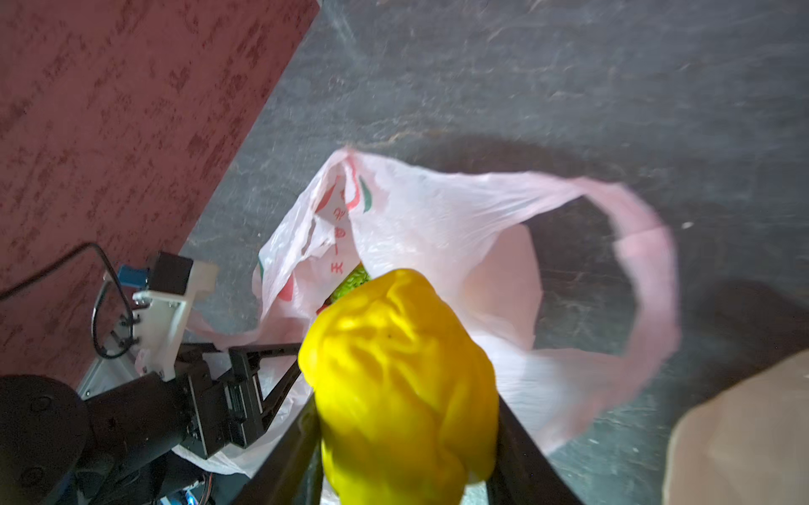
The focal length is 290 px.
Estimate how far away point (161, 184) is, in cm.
50.6
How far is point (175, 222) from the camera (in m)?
0.544
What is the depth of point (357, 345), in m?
0.085
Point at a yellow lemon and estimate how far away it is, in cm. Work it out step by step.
Pixel: (394, 384)
Edges: (318, 412), (494, 371)
Size in the image = √((494 - 318)² + (412 - 371)²) = 181 px
Real size ≈ 5.3 cm
Depth = focal length · real size / size in the image = 290 · 5.3 / 181 = 8.5 cm
